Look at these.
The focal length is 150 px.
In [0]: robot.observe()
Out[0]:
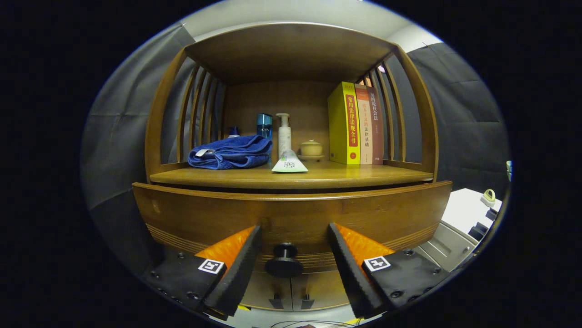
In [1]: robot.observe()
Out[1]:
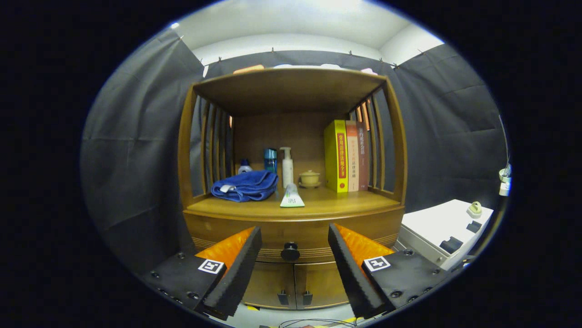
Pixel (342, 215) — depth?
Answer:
29.6 cm.
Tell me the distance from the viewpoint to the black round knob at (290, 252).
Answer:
25.7 cm.
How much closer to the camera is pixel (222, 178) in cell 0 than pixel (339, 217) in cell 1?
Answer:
10.7 cm.
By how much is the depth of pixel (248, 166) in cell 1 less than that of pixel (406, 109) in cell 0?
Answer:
14.0 cm.
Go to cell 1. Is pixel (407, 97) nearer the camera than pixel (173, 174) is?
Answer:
No.
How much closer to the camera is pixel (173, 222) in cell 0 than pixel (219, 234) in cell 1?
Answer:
14.5 cm.
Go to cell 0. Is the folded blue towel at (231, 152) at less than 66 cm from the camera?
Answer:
Yes.
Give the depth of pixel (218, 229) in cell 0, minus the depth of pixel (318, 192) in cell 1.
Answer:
-35.7 cm.
